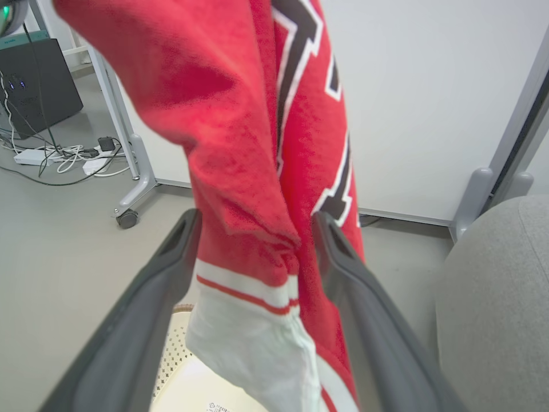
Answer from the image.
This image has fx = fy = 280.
Q1. What's the distance between the dark computer box located at (33, 80) and pixel (94, 166)?
A1. ~704 mm

Q2. How far away does the dark computer box located at (33, 80) sit from the point where this was shot?
A2. 1352 mm, roughly.

Q3. dist pixel (106, 181) to pixel (148, 203)?
A3. They're about 289 mm apart.

Q4. Guess how far pixel (94, 166) is from the lens.
A4. About 1176 mm.

Q5. distance from camera to pixel (530, 137)?
A5. 571 mm.

Q6. How much further away from here is pixel (148, 203) than pixel (418, 56)?
A6. About 425 mm further away.

Q7. Estimate the camera's range to pixel (103, 143).
A7. About 1254 mm from the camera.

